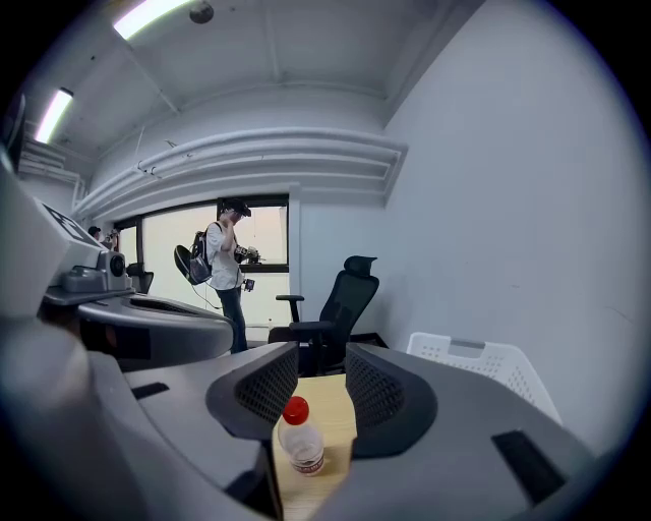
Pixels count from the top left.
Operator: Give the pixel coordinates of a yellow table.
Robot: <328, 399>
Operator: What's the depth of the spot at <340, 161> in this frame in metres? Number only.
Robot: 1.39
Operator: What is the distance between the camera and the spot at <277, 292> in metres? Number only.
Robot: 1.85
